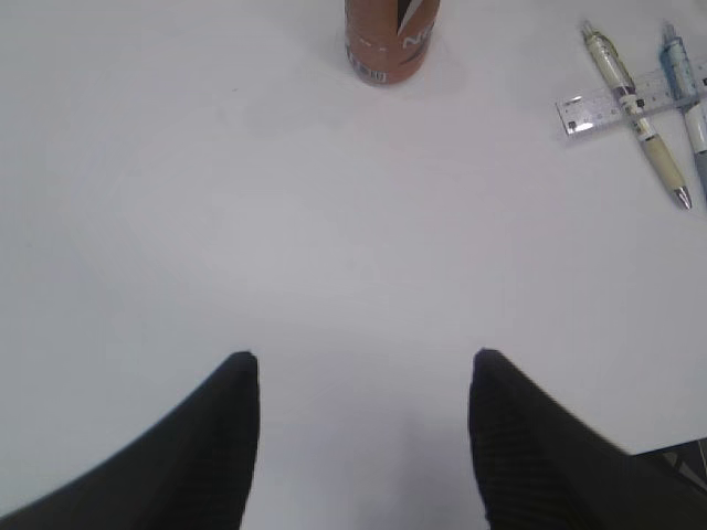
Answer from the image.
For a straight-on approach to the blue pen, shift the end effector 8.6 inches right and 2.4 inches up.
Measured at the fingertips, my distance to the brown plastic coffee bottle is 9.8 inches.
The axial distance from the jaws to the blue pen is 12.0 inches.
